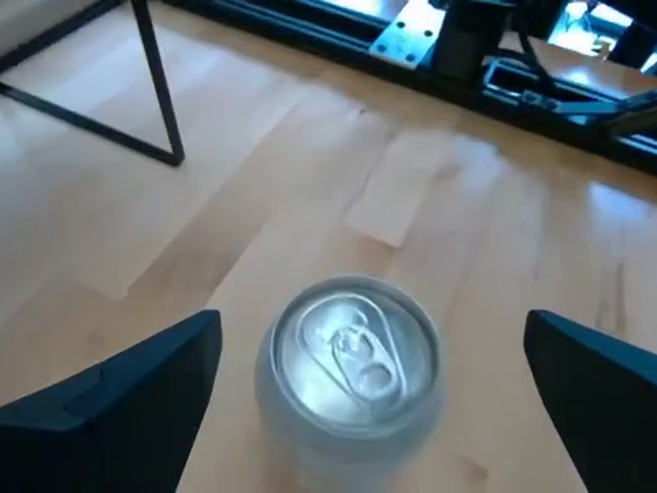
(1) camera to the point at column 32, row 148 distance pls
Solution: 34.3 centimeters
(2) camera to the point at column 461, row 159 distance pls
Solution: 37.8 centimeters
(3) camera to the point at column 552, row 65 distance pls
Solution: 47.6 centimeters
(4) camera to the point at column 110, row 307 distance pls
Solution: 27.0 centimeters
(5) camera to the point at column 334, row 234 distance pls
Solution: 31.8 centimeters
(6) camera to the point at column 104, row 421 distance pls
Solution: 6.2 centimeters
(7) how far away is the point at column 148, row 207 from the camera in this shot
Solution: 31.8 centimeters
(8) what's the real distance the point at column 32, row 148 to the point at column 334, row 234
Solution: 24.6 centimeters
